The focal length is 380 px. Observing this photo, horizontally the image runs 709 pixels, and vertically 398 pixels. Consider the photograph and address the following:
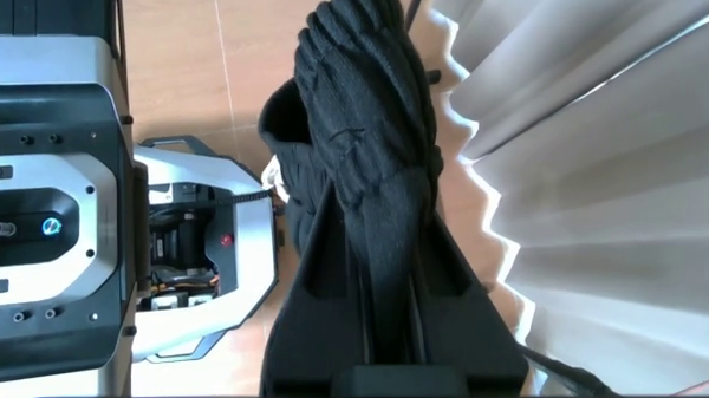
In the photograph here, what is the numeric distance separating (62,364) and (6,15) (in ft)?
1.106

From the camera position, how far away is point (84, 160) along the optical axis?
37.0 cm

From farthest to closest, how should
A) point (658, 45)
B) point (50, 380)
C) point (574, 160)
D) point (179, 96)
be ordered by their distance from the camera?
1. point (179, 96)
2. point (574, 160)
3. point (658, 45)
4. point (50, 380)

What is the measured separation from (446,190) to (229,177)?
27.75 inches

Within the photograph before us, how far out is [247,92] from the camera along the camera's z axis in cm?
131.1

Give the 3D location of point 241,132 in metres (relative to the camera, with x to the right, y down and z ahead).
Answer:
(-0.390, -0.227, 1.297)

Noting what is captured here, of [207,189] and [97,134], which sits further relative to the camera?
[207,189]

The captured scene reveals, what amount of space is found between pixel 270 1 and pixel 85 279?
1.274 m

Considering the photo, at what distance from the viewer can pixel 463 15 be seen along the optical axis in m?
1.112

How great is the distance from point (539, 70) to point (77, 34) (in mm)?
845

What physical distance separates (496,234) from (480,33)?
644 mm

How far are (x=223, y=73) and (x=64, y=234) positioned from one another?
3.505 feet

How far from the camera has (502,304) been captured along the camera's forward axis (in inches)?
50.88

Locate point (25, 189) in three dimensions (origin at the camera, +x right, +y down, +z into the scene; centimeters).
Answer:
(-31.6, -0.9, 35.0)

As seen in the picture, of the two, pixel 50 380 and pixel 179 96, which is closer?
pixel 50 380

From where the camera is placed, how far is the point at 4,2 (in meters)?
0.352

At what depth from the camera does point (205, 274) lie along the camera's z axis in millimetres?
1032

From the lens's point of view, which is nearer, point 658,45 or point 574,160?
point 658,45

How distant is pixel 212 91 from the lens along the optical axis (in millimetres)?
1295

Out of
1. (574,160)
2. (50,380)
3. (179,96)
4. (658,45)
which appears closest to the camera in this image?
(50,380)

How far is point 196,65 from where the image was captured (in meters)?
1.292

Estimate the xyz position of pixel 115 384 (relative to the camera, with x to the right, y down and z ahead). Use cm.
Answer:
(-22.0, 17.0, 34.0)

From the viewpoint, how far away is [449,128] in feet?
4.366
